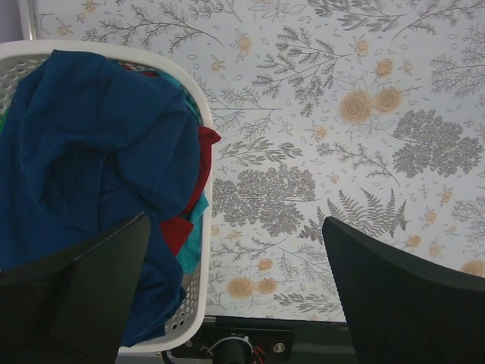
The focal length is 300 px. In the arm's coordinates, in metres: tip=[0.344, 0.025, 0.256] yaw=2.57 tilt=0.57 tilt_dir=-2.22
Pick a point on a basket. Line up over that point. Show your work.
Basket: at (206, 250)
Spot straight below the gripper: (227, 141)
Error right in the image ≈ -0.026 m
Error up in the image ≈ -0.109 m
Image right, in the arm's axes = (cos(yaw), sin(yaw)) = (cos(2.57), sin(2.57)) = (-0.841, 0.541)
Image up, in the arm's axes = (-sin(yaw), cos(yaw)) = (-0.541, -0.841)
Move = error right × image right + error up × image up = -0.026 × (-0.841, 0.541) + (-0.109) × (-0.541, -0.841) = (0.081, 0.078) m
New position = tip + move = (0.344, 0.025) + (0.081, 0.078) = (0.425, 0.103) m
Length of the move = √(0.081² + 0.078²) = 0.112 m
Lined up to begin with (within 0.02 m)? 0.112 ≥ 0.02, so no
